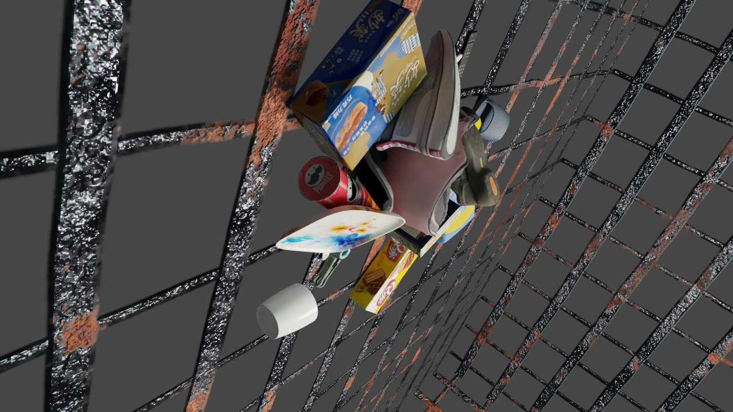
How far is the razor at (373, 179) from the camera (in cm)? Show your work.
Opposite edges: (370, 148), (388, 211)
True span across the view ≈ 11.1 cm
Span in the image = √((388 − 370)² + (211 − 148)²) = 66 px
Focal length ≈ 530 px
Distance = focal length × true span ÷ span in the image = 530 × 11.1 ÷ 66 = 89.1 cm
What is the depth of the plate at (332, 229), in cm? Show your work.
Opposite edges: (276, 247), (395, 213)
True span across the view ≈ 21.3 cm
Span in the image = √((395 − 276)² + (247 − 213)²) = 124 px
Distance = focal length × true span ÷ span in the image = 530 × 21.3 ÷ 124 = 91.0 cm
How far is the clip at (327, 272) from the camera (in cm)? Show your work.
Opposite edges: (335, 255), (314, 287)
True span across the view ≈ 8.0 cm
Span in the image = √((335 − 314)² + (287 − 255)²) = 38 px
Distance = focal length × true span ÷ span in the image = 530 × 8.0 ÷ 38 = 111.6 cm
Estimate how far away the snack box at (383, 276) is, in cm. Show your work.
Opposite edges: (404, 245), (361, 307)
True span across the view ≈ 19.3 cm
Span in the image = √((404 − 361)² + (307 − 245)²) = 75 px
Distance = focal length × true span ÷ span in the image = 530 × 19.3 ÷ 75 = 136.4 cm
